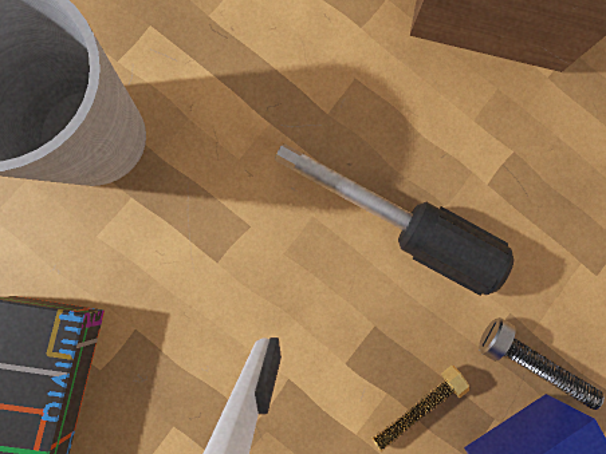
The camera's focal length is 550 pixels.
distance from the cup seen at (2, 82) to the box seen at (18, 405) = 12.6 centimeters.
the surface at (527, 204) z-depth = 26.1 centimeters.
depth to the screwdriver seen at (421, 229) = 23.5 centimeters.
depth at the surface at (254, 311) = 26.0 centimeters.
